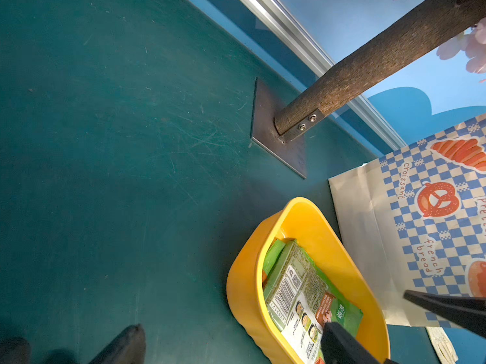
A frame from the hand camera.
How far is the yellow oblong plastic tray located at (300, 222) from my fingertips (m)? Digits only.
0.203
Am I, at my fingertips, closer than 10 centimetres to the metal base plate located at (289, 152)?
No.
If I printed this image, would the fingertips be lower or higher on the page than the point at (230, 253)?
Lower.
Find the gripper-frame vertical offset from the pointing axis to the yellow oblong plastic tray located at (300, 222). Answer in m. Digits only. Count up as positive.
-0.062
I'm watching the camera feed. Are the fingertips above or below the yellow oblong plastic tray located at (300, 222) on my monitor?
Below.
